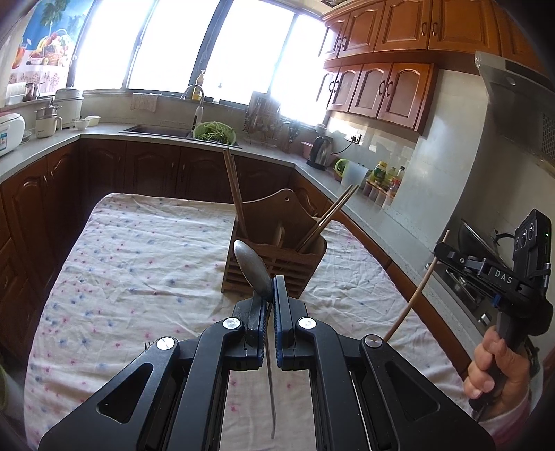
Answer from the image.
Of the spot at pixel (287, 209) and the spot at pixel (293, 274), the spot at pixel (287, 209) is higher.
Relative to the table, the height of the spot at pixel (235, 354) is 8.3 inches.
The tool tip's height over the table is 7.5 inches.
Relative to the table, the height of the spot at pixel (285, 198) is 6.4 inches.
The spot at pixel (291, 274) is 2.6 inches above the table.
